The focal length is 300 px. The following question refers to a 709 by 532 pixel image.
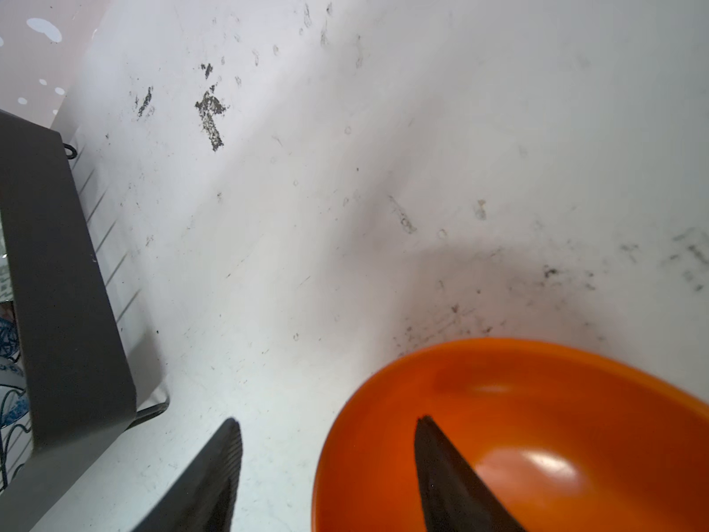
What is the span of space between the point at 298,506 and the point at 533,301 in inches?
5.98

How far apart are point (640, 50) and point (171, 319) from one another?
27.9 cm

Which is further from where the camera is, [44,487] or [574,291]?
[44,487]

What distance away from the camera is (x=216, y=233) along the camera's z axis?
0.20 metres

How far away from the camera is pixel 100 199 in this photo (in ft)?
0.87

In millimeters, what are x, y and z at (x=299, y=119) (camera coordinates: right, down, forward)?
(-33, -81, 173)

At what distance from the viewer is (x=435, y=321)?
13.7cm

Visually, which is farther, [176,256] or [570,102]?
[176,256]

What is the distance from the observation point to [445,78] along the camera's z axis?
0.459 feet

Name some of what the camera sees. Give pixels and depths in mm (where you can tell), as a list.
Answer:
- dish rack [52, 276]: 182 mm
- orange bowl [572, 415]

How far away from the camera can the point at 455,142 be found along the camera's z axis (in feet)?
0.45

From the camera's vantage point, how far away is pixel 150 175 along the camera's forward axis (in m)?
0.23

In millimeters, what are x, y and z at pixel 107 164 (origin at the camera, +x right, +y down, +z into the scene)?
(-236, -91, 263)

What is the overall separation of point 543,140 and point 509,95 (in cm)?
2.3

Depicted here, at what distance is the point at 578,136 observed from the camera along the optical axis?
0.390ft

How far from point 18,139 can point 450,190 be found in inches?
13.50

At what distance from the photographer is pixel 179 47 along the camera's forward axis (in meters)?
0.23

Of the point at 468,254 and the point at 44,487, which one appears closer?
the point at 468,254
